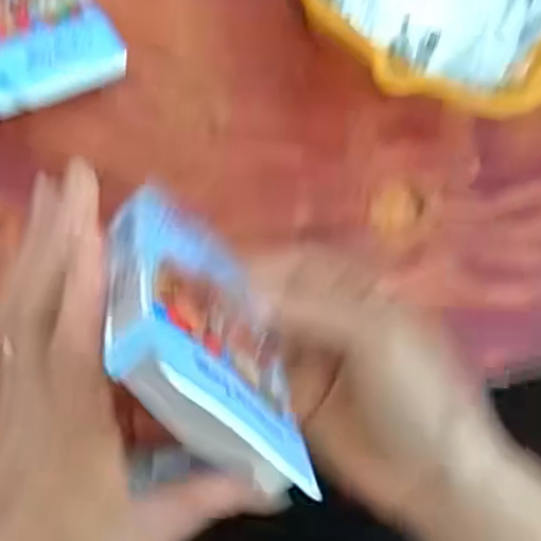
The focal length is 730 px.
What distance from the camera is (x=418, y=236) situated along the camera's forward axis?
38.0 centimetres

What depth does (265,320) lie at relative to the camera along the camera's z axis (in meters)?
0.276

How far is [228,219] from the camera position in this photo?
1.181 ft

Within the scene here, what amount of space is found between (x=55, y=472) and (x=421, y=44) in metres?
0.253

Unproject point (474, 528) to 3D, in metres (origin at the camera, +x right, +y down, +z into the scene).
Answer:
(0.078, 0.099, 0.291)

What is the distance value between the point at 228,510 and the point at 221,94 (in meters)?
0.198

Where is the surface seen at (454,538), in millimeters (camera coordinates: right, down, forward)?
(71, 105, 295)

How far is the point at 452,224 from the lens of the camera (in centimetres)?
38.5

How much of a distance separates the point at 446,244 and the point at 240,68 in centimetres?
13.7

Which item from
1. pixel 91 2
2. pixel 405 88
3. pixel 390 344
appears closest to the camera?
pixel 390 344

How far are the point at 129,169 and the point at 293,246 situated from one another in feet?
0.291

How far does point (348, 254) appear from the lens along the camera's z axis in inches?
14.40

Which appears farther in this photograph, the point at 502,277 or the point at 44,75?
the point at 502,277

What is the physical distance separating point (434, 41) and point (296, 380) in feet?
0.567

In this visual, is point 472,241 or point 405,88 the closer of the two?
point 405,88

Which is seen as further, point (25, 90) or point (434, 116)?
point (434, 116)

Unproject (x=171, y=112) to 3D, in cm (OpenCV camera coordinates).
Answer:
(-4.9, -7.8, 35.7)

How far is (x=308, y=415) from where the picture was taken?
12.48 inches

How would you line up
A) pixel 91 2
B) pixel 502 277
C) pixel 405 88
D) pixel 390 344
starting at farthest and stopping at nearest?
1. pixel 502 277
2. pixel 91 2
3. pixel 405 88
4. pixel 390 344

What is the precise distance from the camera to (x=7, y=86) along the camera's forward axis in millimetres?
311

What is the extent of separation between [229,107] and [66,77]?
3.19 inches

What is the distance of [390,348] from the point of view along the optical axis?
0.918ft

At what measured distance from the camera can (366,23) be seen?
0.347 metres
